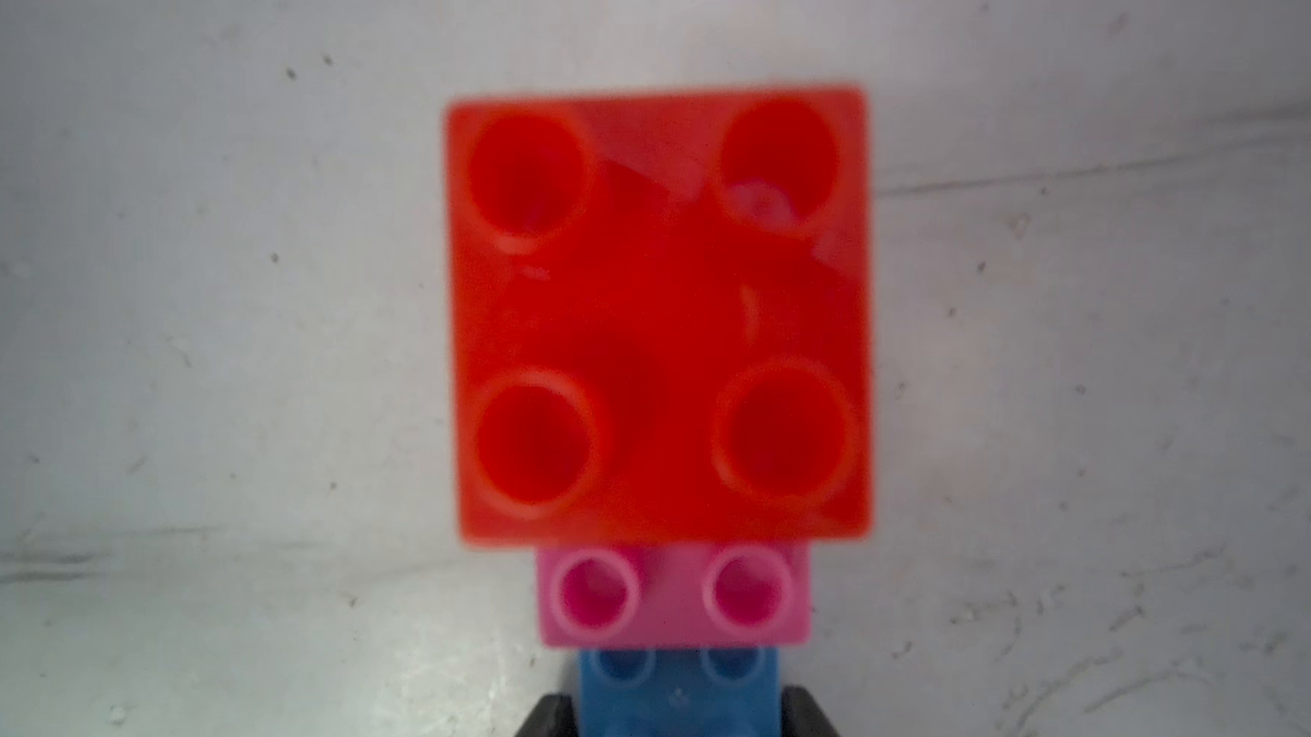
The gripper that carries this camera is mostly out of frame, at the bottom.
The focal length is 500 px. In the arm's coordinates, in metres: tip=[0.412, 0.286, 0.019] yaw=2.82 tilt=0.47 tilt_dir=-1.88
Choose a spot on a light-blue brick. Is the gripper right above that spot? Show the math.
Light-blue brick: pixel (681, 732)
Where the gripper would land: (674, 720)
Error right in the image: about 0.002 m
Error up in the image: about 0.008 m (as if seen from straight overhead; perspective puts the point's pixel below the landing spot)
Image right, in the arm's axes = (cos(yaw), sin(yaw)) = (cos(2.82), sin(2.82)) = (-0.949, 0.316)
Image up, in the arm's axes = (-sin(yaw), cos(yaw)) = (-0.316, -0.949)
Move = error right * image right + error up * image up = 0.002 * (-0.949, 0.316) + 0.008 * (-0.316, -0.949) = (-0.004, -0.007) m
Goal = tip + move = (0.412, 0.286) + (-0.004, -0.007) = (0.408, 0.279) m
Length of the move = sqrt((-0.004)^2 + (-0.007)^2) = 0.008 m
Lined up (within 0.02 m)? 0.008 < 0.02, so yes
